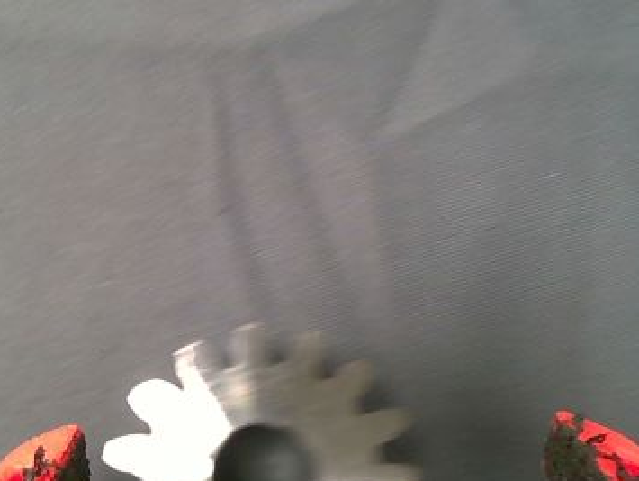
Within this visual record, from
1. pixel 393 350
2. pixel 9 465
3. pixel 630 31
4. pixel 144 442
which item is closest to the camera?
pixel 9 465

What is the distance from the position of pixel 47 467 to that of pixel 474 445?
0.256 feet

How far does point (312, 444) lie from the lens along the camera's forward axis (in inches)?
4.05

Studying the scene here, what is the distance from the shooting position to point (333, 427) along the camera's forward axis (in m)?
0.10

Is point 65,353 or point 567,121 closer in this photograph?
point 65,353

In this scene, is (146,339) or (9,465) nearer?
(9,465)

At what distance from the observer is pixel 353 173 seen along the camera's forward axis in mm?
133

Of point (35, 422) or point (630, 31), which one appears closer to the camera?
point (35, 422)

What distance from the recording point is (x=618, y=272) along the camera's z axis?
141 mm

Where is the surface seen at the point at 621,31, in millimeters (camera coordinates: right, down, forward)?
(64, -44, 153)

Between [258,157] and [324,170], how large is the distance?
0.01 meters

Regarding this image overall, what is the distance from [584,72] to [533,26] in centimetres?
1.4

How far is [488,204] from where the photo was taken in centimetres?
13.8

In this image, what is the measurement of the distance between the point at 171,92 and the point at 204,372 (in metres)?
0.05

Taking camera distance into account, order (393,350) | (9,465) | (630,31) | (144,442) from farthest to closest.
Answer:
(630,31) → (393,350) → (144,442) → (9,465)

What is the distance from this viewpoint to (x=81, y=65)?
12.7 centimetres

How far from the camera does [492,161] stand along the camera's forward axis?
0.14 meters

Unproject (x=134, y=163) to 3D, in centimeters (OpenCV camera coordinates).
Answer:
(-3.4, -1.4, 12.5)

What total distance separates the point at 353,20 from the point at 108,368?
0.08m

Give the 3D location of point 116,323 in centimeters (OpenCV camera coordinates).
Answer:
(-3.6, 1.4, 11.8)

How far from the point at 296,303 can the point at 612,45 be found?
8.9cm

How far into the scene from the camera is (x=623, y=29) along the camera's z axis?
0.15 m

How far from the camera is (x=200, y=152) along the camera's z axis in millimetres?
128
